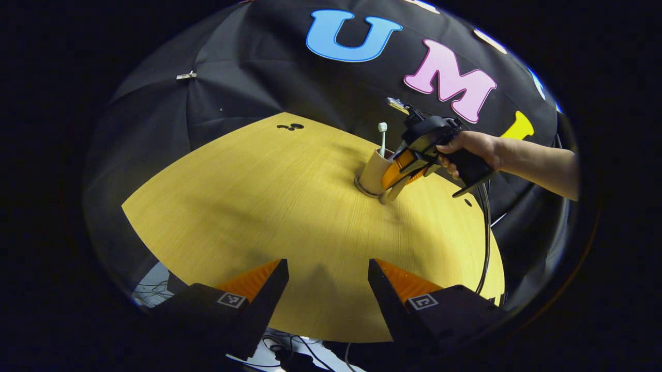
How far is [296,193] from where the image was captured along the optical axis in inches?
12.45

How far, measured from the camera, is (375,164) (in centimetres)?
33.6

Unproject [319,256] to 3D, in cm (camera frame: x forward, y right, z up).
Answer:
(23.1, -1.4, -11.1)

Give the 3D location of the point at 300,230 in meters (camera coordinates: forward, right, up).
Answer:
(0.257, -0.046, -0.073)

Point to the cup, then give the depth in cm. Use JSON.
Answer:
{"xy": [374, 173], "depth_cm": 34.5}

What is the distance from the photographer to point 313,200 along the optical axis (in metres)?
0.316

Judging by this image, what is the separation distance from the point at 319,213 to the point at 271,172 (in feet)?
0.477

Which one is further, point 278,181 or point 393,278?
point 278,181

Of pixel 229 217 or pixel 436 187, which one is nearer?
pixel 229 217

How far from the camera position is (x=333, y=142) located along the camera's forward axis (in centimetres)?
54.8

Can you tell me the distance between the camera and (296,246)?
0.761 ft

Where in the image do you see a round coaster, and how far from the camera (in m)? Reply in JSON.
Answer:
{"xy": [361, 188], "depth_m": 0.382}

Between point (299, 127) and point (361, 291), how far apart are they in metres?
0.588

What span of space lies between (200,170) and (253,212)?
0.175 m

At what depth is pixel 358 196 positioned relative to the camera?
0.368 metres

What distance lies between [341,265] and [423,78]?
67.5 centimetres

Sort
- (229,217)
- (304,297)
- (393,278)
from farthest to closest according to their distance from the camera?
(229,217) > (304,297) > (393,278)

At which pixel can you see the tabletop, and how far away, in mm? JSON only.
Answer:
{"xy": [268, 206], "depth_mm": 271}

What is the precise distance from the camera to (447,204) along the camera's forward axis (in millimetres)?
473

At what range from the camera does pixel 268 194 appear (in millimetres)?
291
